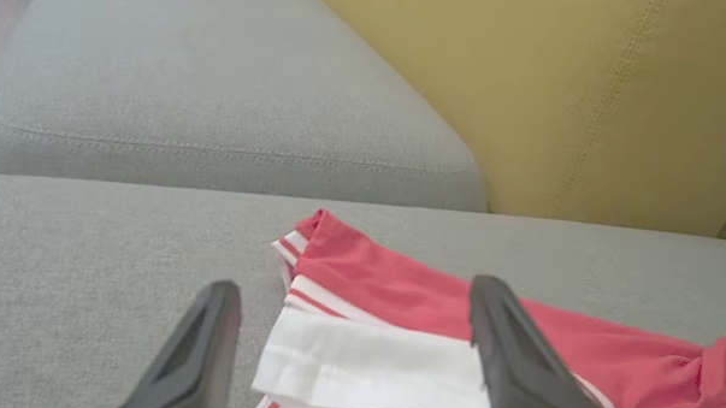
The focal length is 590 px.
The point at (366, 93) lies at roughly 0.74 m from the camera.
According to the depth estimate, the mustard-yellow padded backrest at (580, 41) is 0.64 m from the camera.
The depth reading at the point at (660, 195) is 0.70 m.
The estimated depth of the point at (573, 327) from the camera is 0.33 m.
